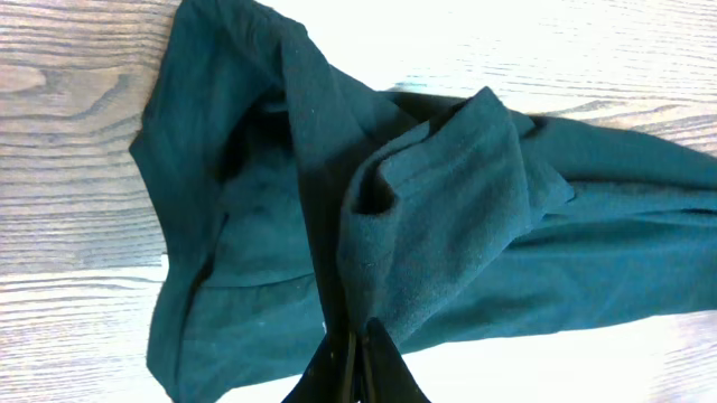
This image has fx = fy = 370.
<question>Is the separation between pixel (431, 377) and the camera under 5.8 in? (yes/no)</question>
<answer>no</answer>
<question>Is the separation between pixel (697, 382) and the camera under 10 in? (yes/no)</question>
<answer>no</answer>
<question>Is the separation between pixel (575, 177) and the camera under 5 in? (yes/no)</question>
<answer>no</answer>
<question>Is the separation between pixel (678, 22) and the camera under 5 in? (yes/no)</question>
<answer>no</answer>
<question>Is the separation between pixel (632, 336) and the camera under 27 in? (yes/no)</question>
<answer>yes</answer>
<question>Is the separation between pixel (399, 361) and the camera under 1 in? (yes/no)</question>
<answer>no</answer>
